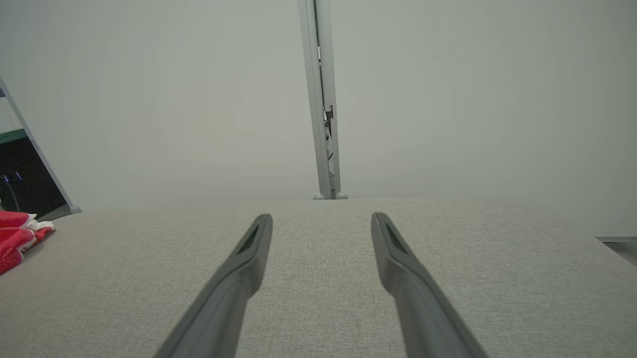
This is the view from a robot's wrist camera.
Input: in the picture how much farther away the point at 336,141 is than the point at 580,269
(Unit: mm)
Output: 443 mm
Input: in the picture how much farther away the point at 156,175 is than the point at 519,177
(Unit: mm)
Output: 128 mm
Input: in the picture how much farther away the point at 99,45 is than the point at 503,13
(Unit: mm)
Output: 117 mm
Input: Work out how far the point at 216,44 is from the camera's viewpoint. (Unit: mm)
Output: 613 mm
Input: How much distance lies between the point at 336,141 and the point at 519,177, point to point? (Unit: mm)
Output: 534 mm
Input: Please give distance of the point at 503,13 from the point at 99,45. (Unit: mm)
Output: 1009 mm
